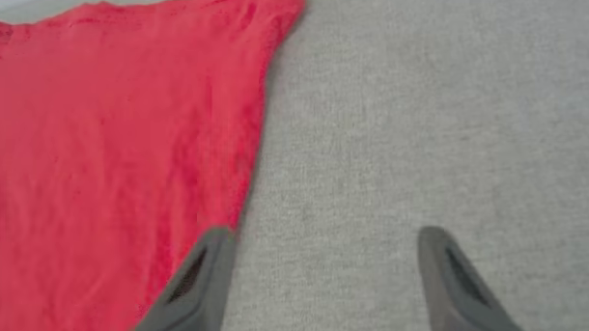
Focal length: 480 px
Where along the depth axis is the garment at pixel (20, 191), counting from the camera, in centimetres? I'd estimate 28.0 centimetres.
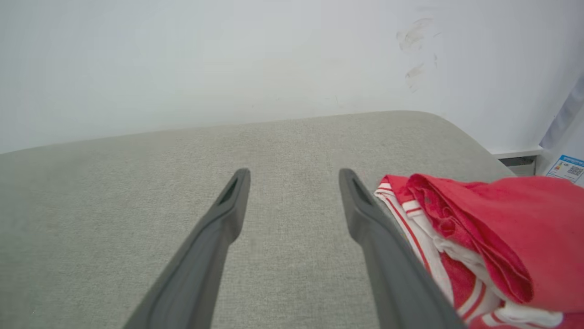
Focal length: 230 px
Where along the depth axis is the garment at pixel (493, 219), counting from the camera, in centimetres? I'd estimate 17.5 centimetres.
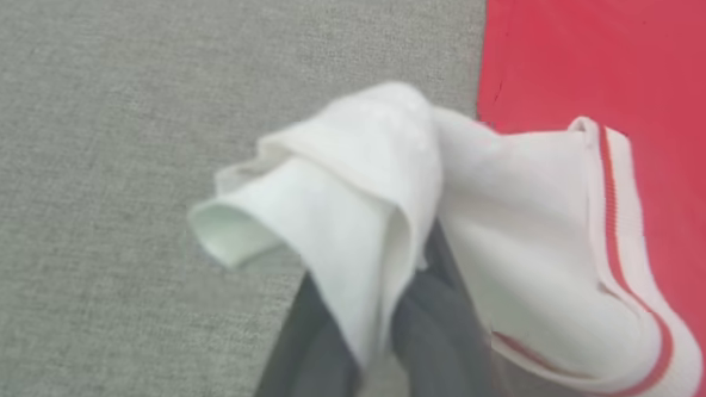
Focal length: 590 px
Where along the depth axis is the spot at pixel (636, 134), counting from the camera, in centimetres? I'd estimate 26.7 centimetres.
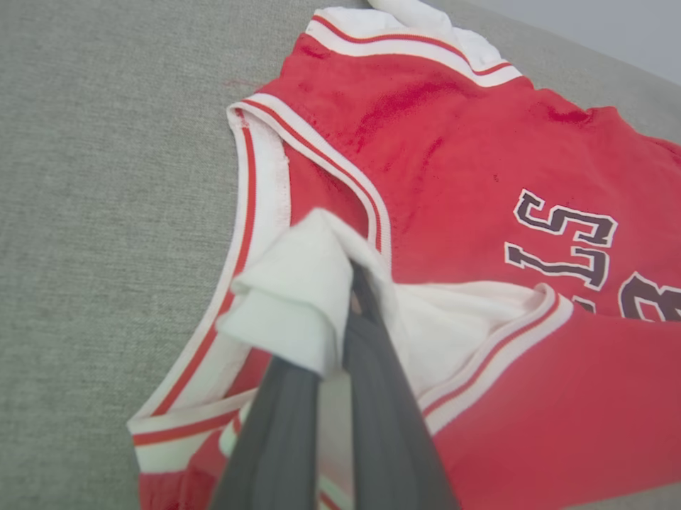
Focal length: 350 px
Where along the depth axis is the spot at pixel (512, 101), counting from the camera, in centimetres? I'd estimate 22.9 centimetres.
